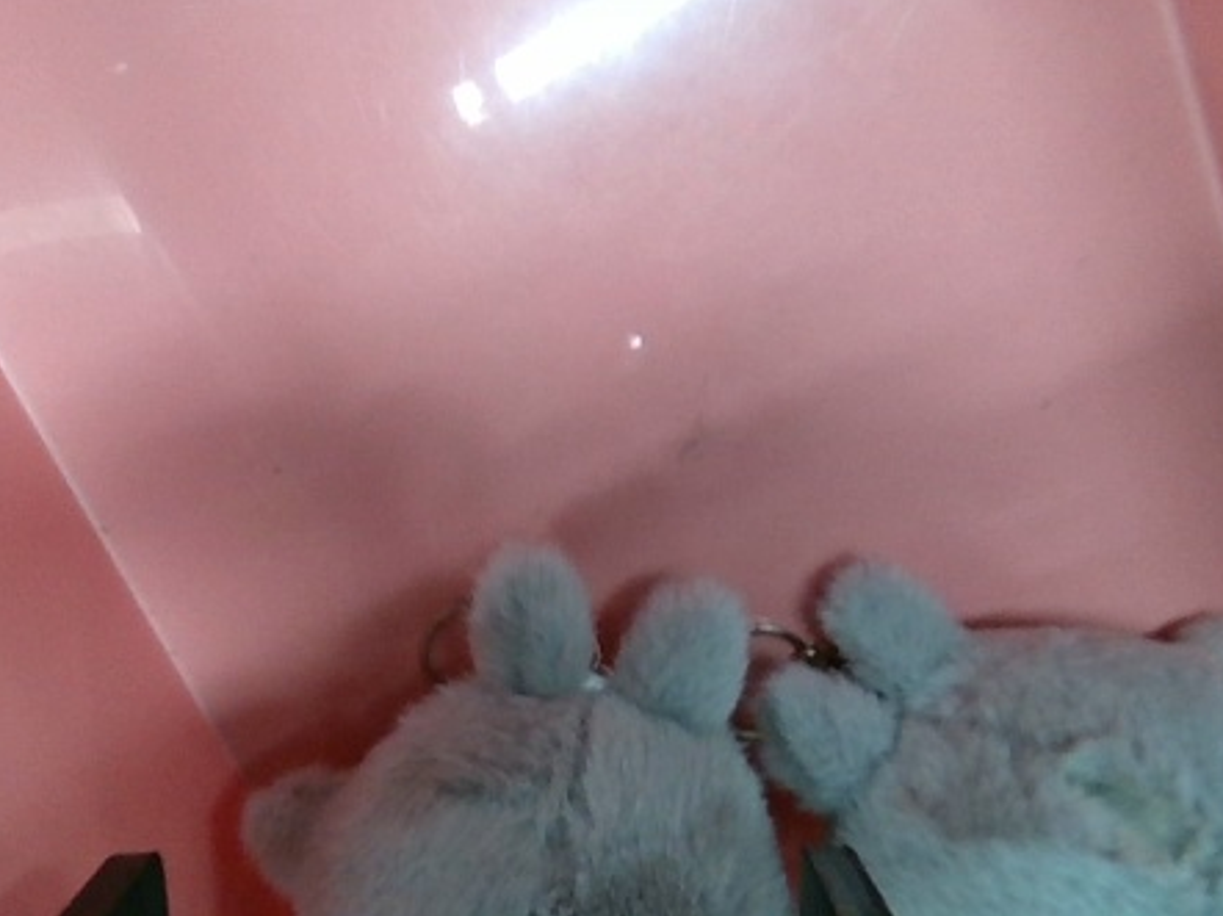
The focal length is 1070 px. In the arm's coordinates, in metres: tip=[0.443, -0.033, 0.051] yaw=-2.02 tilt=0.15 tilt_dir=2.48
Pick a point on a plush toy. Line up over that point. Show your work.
Plush toy: pixel (538, 892)
Where the gripper would land: (484, 870)
Gap right in the picture ≈ 0.008 m
Gap up in the picture ≈ -0.001 m
Picture right, in the arm's axes = (cos(yaw), sin(yaw)) = (cos(-2.02), sin(-2.02)) = (-0.434, -0.901)
Picture up, in the arm's axes = (-sin(yaw), cos(yaw)) = (0.901, -0.434)
Move = gap right × picture right + gap up × picture up = 0.008 × (-0.434, -0.901) + (-0.001) × (0.901, -0.434) = (-0.004, -0.007) m
Goal = tip + move = (0.443, -0.033) + (-0.004, -0.007) = (0.439, -0.040) m
Distance to move = √((-0.004)² + (-0.007)²) = 0.008 m
Lined up before moving (within 0.02 m)? 0.008 < 0.02, so yes
